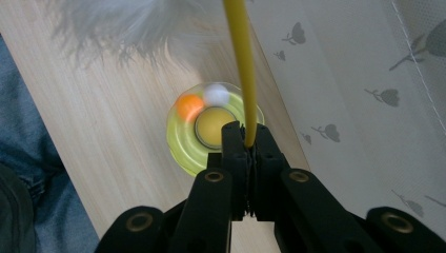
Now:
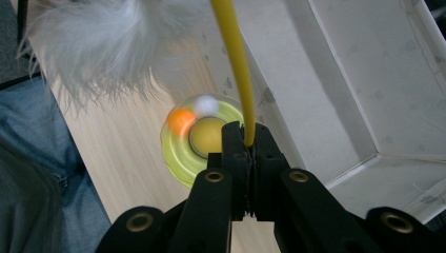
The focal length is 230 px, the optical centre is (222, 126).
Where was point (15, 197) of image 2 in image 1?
out of view
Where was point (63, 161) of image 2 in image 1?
[38, 157]
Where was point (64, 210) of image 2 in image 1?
[38, 229]
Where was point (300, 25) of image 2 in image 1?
out of view
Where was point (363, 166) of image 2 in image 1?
out of view
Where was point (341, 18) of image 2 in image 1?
out of view
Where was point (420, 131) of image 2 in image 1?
out of view
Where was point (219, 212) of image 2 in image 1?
on the gripper
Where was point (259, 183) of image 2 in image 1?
on the gripper
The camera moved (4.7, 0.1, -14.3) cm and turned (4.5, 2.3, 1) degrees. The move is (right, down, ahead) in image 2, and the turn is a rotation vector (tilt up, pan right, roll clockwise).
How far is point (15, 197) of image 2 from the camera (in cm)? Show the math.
Same point in image 1: out of view, so can't triangulate
Depth ≈ 33.2 cm
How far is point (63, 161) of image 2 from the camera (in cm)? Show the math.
Same point in image 1: (38, 157)
Lens distortion: small
Without the rotation = (38, 157) rotated by (-4.5, -2.3, -1) degrees = (20, 181)
Disparity in x = 20 - 63 = -43 px
Pixels from centre = 20 - 222 = -202 px
Depth = (focal length * move right - pixels from centre * move ahead) / disparity = (230 * 4.7 - (-202) * (-14.3)) / (-43) = (1081 - 2888.6) / (-43) = -1807.6 / (-43) = 42.0 cm
